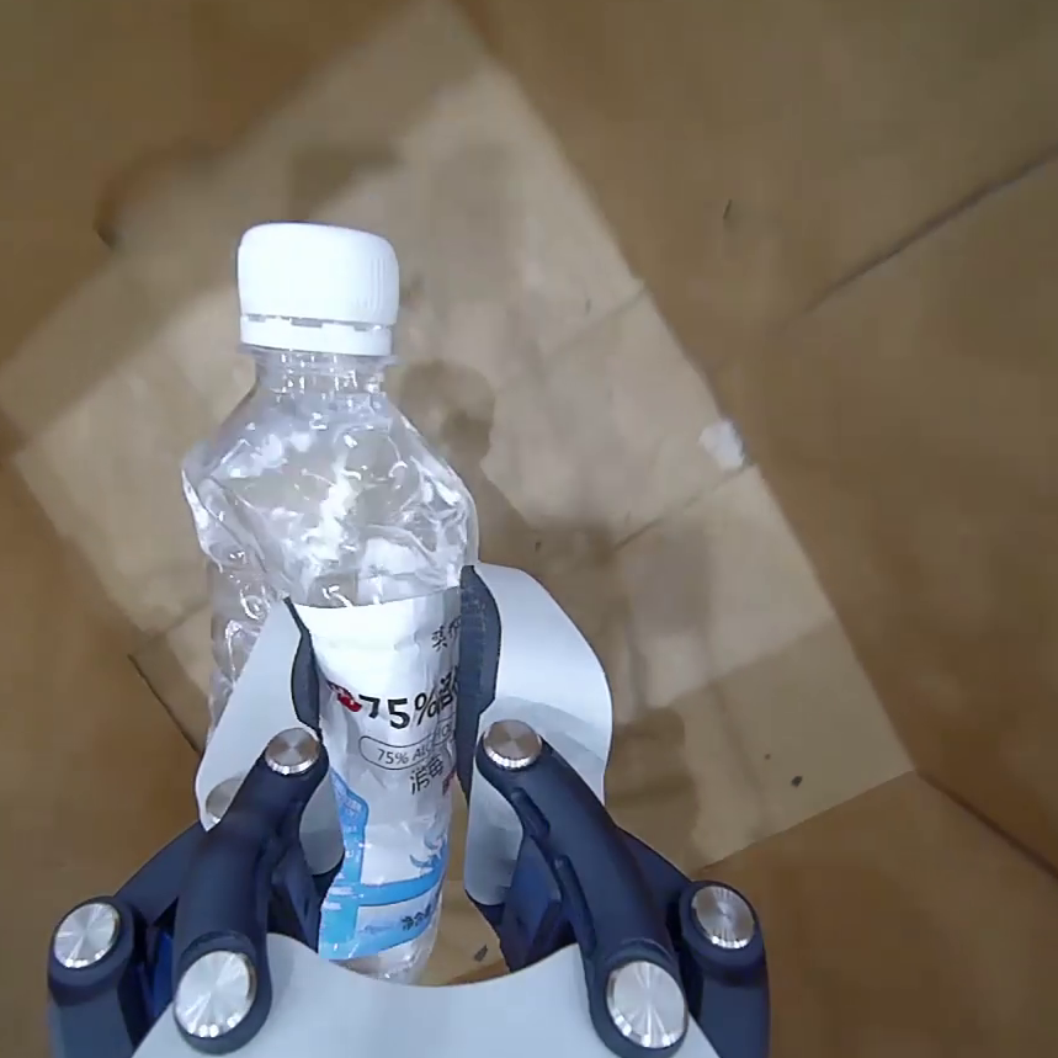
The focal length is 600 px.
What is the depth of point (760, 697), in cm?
19.4
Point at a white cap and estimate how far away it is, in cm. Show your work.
Location: (314, 286)
Edge pixels: (238, 282), (398, 293)
Size in the image = √((398 − 238)² + (293 − 282)²) = 160 px
True size ≈ 2.7 cm
Distance = focal length × true size / size in the image = 600 × 2.7 / 160 = 10.1 cm
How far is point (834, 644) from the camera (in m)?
0.186
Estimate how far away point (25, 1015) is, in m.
0.139
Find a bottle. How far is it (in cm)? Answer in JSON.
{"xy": [319, 498], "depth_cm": 10.6}
